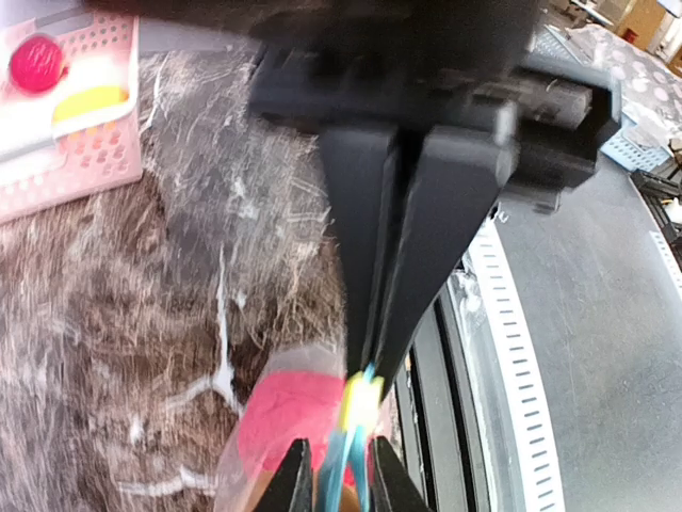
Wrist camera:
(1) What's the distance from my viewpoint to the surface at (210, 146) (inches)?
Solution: 12.7 in
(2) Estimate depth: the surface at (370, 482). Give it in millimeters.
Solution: 69 mm
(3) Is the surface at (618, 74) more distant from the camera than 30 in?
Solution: no
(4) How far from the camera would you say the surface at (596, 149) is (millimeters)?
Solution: 76 mm
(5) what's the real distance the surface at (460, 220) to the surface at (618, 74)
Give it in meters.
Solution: 0.579 m
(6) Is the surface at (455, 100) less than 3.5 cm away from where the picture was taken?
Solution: no
